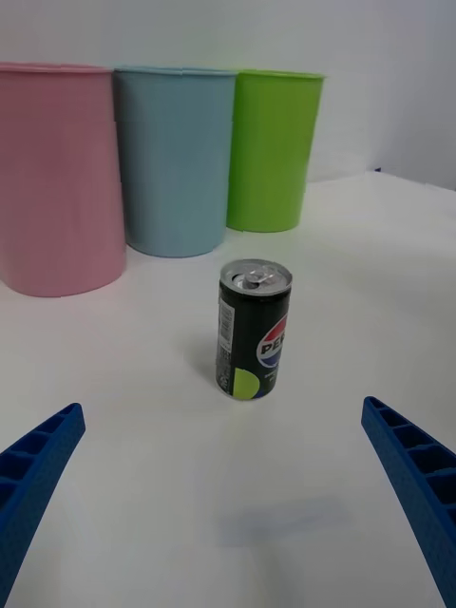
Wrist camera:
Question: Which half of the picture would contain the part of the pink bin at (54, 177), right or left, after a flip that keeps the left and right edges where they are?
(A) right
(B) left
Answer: (B) left

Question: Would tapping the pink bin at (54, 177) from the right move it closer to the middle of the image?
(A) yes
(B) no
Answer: (B) no

